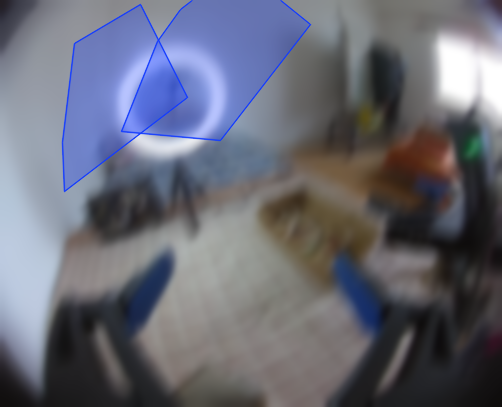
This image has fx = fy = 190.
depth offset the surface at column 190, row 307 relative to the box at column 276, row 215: -213mm
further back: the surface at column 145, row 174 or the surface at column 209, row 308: The surface at column 145, row 174
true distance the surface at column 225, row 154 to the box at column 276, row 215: 685mm
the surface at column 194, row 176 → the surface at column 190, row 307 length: 672mm
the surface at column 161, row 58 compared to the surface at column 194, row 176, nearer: The surface at column 161, row 58
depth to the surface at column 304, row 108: 1957mm
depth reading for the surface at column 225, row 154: 1097mm
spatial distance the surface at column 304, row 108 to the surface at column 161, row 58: 1963mm
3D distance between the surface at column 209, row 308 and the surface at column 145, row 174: 895mm
